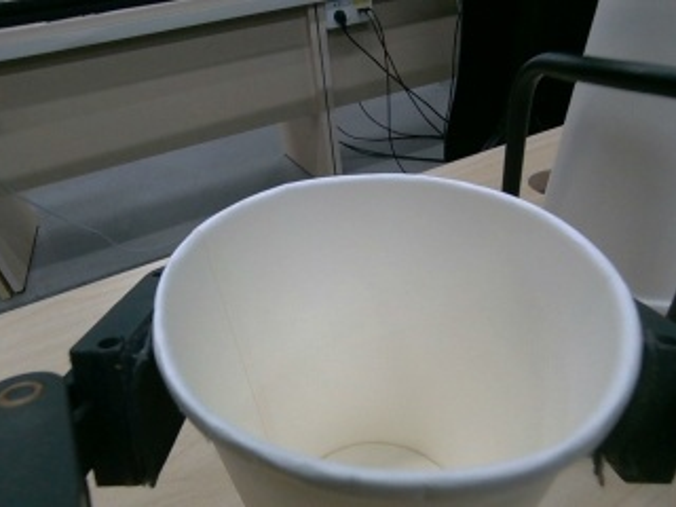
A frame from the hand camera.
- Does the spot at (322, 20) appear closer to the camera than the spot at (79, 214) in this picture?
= yep
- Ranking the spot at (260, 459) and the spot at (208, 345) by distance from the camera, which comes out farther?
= spot at (208, 345)
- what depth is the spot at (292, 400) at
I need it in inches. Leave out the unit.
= 4.3
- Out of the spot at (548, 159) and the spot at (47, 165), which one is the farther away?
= spot at (47, 165)
